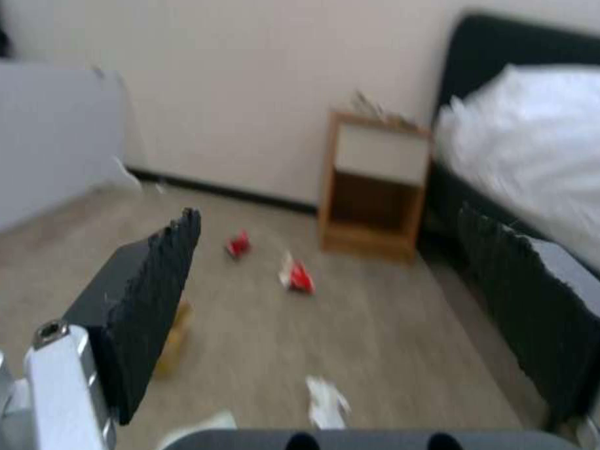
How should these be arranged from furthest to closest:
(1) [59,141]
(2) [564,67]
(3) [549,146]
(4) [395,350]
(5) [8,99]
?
(2) [564,67], (1) [59,141], (5) [8,99], (4) [395,350], (3) [549,146]

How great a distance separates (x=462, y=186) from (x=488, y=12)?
73.5 centimetres

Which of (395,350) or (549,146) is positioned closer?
(549,146)

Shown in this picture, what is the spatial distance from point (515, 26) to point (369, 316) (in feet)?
3.975

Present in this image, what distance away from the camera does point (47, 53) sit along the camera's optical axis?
5.258 ft

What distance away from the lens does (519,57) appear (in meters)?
1.402

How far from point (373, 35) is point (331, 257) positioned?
2.656ft

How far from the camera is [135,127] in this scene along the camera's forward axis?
166.2 centimetres

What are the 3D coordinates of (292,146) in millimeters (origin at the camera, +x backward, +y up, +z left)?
(-1627, 300, 37)

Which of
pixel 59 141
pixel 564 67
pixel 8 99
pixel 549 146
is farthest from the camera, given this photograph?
pixel 564 67

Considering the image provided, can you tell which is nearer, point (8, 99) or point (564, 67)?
point (8, 99)

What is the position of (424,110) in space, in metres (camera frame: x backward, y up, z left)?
(-1.547, 0.422, -0.613)

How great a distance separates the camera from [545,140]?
78.2cm

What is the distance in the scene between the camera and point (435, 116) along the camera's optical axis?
1521mm

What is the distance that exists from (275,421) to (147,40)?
1.491 meters

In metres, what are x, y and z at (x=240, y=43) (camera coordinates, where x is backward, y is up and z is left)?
(-1.524, 0.651, 0.286)

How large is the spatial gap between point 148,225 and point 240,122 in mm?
587

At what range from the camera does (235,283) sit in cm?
107.2

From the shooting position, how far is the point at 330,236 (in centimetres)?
137.5

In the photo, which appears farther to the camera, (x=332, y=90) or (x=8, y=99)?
(x=332, y=90)

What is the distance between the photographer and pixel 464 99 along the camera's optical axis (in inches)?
57.65

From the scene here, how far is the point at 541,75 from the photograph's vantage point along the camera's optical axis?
3.951 ft

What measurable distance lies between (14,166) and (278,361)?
1032 millimetres
